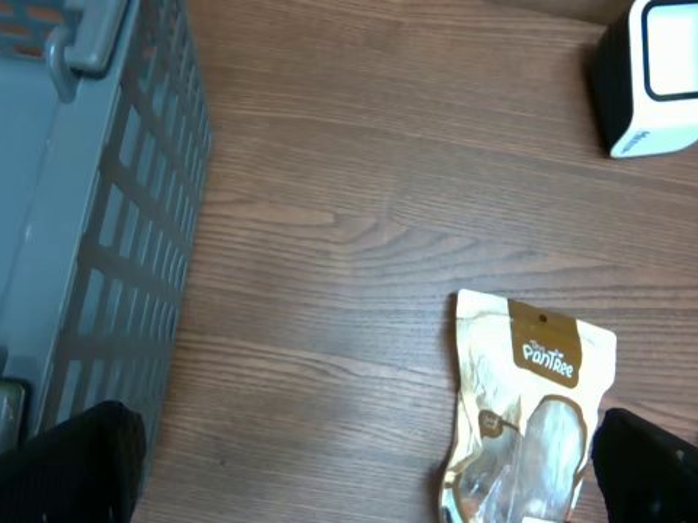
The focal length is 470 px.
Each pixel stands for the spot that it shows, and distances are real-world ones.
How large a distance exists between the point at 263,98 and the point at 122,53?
10.81 inches

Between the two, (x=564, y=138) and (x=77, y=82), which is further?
(x=564, y=138)

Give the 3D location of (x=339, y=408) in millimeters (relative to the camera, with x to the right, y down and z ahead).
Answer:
(-8, 121, 387)

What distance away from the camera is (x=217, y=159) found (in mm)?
423

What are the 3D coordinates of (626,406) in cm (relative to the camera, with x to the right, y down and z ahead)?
(24.2, 12.7, 40.2)

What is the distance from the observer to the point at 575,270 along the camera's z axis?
0.424m

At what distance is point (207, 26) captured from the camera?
45.0 cm

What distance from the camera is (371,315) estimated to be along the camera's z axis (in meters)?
0.404

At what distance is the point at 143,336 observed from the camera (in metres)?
0.274

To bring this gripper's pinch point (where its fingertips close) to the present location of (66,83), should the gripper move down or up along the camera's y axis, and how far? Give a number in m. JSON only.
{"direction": "up", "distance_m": 0.095}

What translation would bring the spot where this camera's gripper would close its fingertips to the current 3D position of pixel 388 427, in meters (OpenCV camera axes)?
(0.031, 0.103, 0.291)

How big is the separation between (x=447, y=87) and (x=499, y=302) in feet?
0.699

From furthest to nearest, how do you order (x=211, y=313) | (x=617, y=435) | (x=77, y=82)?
(x=211, y=313), (x=77, y=82), (x=617, y=435)

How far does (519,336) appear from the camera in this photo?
0.373 m

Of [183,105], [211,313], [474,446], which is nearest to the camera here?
[183,105]

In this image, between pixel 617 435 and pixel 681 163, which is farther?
pixel 681 163

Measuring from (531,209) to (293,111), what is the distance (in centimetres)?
23.9

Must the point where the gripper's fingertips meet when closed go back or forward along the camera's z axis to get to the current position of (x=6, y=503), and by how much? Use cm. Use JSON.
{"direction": "back", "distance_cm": 3.0}

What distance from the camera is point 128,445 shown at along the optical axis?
3.79 inches

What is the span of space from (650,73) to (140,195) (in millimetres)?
407

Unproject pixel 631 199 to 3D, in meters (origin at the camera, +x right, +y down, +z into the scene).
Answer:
(0.271, -0.059, 0.441)

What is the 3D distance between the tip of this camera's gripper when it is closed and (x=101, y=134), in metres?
0.135

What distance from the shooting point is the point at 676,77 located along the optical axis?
1.271ft

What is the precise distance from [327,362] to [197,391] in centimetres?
10.7

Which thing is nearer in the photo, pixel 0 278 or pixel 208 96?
pixel 0 278

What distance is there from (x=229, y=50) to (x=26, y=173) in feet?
0.673

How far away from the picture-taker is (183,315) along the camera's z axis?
39.4 centimetres
